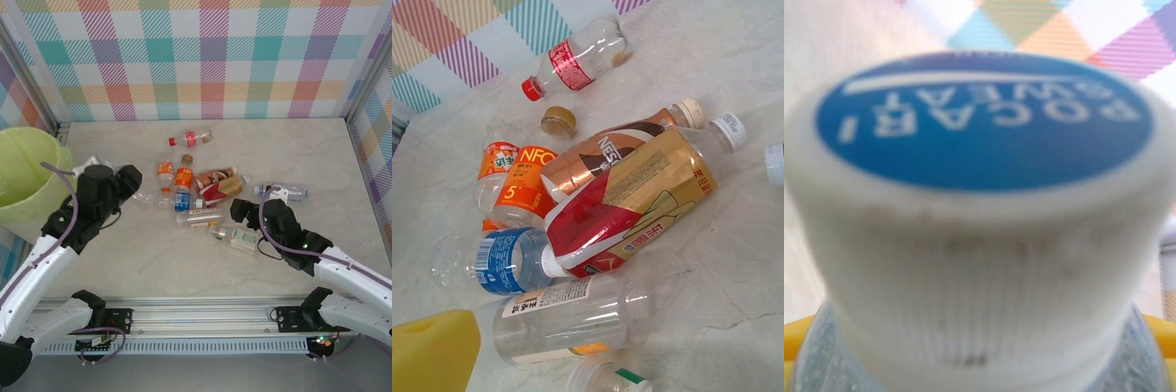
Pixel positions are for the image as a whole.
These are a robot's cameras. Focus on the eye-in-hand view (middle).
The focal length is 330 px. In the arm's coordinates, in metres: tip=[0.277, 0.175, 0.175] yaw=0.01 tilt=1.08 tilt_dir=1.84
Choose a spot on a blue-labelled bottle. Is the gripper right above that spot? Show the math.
Blue-labelled bottle: pixel (505, 259)
Spot straight below the gripper: (748, 371)
Offset right in the picture ≈ -0.177 m
Offset up in the picture ≈ 0.091 m
Picture right, in the arm's axes = (cos(yaw), sin(yaw)) = (cos(0.01), sin(0.01)) = (1.000, 0.010)
Picture up, in the arm's axes = (-sin(yaw), cos(yaw)) = (-0.010, 1.000)
Move = offset right · picture right + offset up · picture up = -0.177 · (1.000, 0.010) + 0.091 · (-0.010, 1.000) = (-0.178, 0.089) m
New position = tip + move = (0.277, 0.175) + (-0.178, 0.089) = (0.099, 0.264) m
Distance to move = √((-0.178)² + 0.089²) = 0.199 m
Lined up (within 0.02 m)? 0.199 ≥ 0.02, so no
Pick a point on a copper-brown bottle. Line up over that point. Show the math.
Copper-brown bottle: pixel (622, 141)
Spot straight below the gripper: (748, 371)
Offset right in the picture ≈ -0.067 m
Offset up in the picture ≈ 0.188 m
Picture right, in the arm's axes = (cos(yaw), sin(yaw)) = (cos(0.01), sin(0.01)) = (1.000, 0.010)
Picture up, in the arm's axes = (-sin(yaw), cos(yaw)) = (-0.010, 1.000)
Move = offset right · picture right + offset up · picture up = -0.067 · (1.000, 0.010) + 0.188 · (-0.010, 1.000) = (-0.069, 0.187) m
New position = tip + move = (0.277, 0.175) + (-0.069, 0.187) = (0.208, 0.362) m
Distance to move = √((-0.069)² + 0.187²) = 0.199 m
Lined up before the move (within 0.02 m)? 0.199 ≥ 0.02, so no
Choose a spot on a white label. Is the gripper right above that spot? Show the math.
White label: pixel (570, 293)
Spot straight below the gripper: (748, 371)
Offset right in the picture ≈ -0.109 m
Offset up in the picture ≈ 0.053 m
Picture right, in the arm's axes = (cos(yaw), sin(yaw)) = (cos(0.01), sin(0.01)) = (1.000, 0.010)
Picture up, in the arm's axes = (-sin(yaw), cos(yaw)) = (-0.010, 1.000)
Move = offset right · picture right + offset up · picture up = -0.109 · (1.000, 0.010) + 0.053 · (-0.010, 1.000) = (-0.110, 0.052) m
New position = tip + move = (0.277, 0.175) + (-0.110, 0.052) = (0.167, 0.227) m
Distance to move = √((-0.110)² + 0.052²) = 0.122 m
Lined up (within 0.02 m)? 0.122 ≥ 0.02, so no
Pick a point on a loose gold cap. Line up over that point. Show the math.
Loose gold cap: pixel (557, 121)
Spot straight below the gripper: (748, 371)
Offset right in the picture ≈ -0.165 m
Offset up in the picture ≈ 0.273 m
Picture right, in the arm's axes = (cos(yaw), sin(yaw)) = (cos(0.01), sin(0.01)) = (1.000, 0.010)
Picture up, in the arm's axes = (-sin(yaw), cos(yaw)) = (-0.010, 1.000)
Move = offset right · picture right + offset up · picture up = -0.165 · (1.000, 0.010) + 0.273 · (-0.010, 1.000) = (-0.168, 0.271) m
New position = tip + move = (0.277, 0.175) + (-0.168, 0.271) = (0.109, 0.446) m
Distance to move = √((-0.168)² + 0.271²) = 0.319 m
Lined up before the move (within 0.02 m)? 0.319 ≥ 0.02, so no
